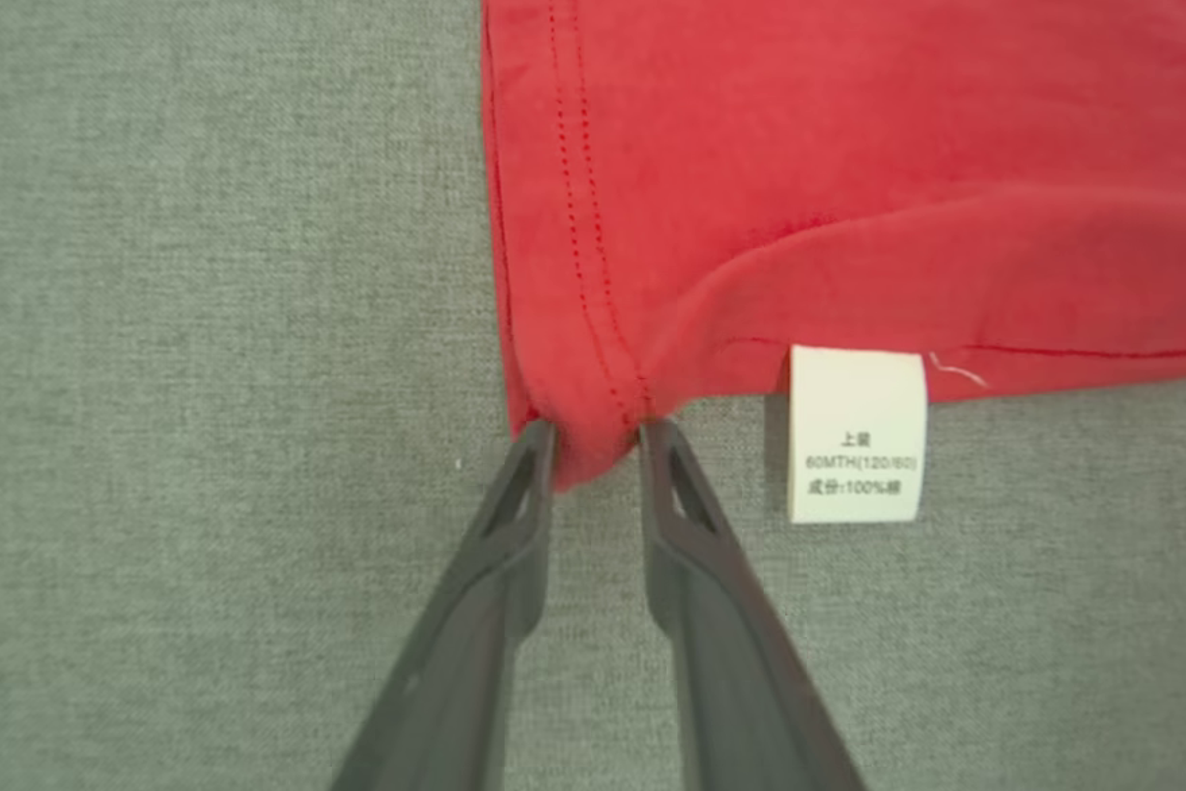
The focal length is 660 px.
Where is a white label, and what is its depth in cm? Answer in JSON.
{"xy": [857, 390], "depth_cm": 11.8}
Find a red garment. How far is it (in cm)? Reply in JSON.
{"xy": [1031, 141], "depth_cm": 13.5}
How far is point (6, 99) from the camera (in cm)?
12.0
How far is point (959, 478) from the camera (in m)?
0.128
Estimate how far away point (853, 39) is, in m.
0.135
